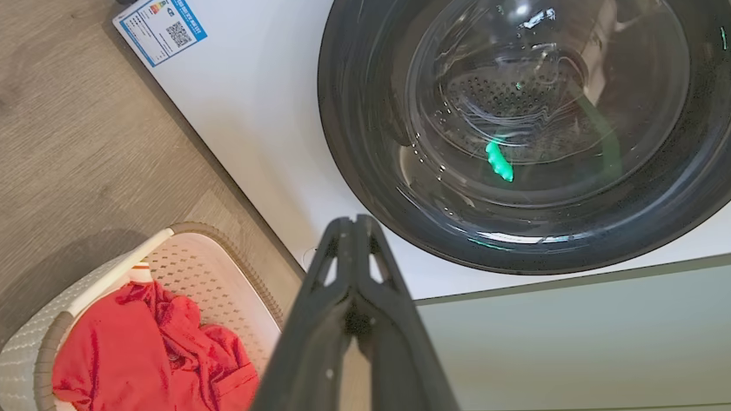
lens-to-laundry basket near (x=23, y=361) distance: 327 millimetres.
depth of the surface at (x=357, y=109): 494 millimetres.
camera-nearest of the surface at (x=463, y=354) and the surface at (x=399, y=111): The surface at (x=399, y=111).
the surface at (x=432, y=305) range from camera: 781 millimetres.
